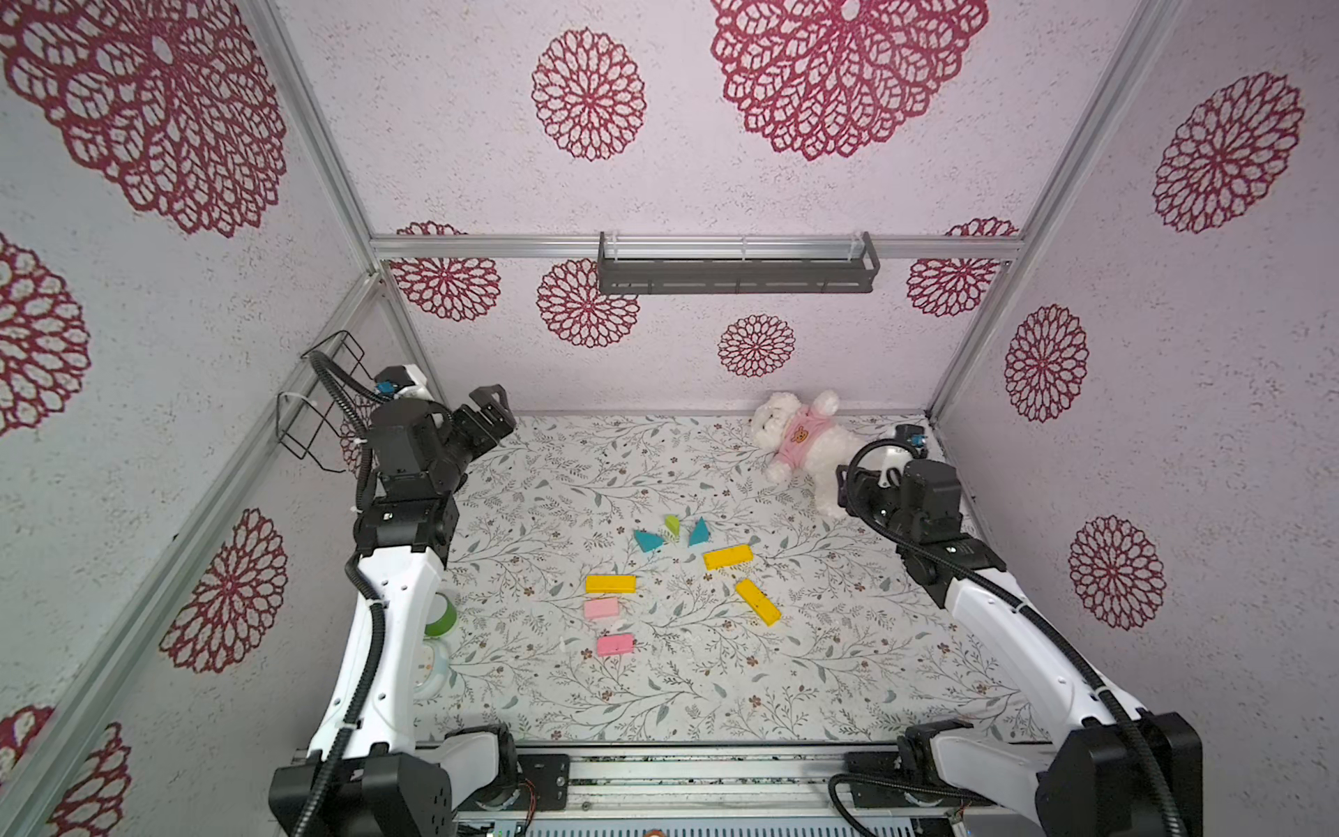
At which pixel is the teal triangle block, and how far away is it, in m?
(649, 542), 1.022 m
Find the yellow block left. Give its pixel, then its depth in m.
(597, 584), 0.955 m
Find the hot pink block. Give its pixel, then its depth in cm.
(624, 645), 88.0 cm
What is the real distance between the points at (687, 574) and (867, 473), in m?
0.39
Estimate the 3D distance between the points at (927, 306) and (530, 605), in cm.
98.3
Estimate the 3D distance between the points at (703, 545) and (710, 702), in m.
0.29
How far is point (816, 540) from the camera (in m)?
1.02
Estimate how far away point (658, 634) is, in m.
0.90
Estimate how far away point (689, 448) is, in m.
1.18
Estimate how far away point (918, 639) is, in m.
0.89
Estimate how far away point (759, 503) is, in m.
1.08
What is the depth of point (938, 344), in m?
1.15
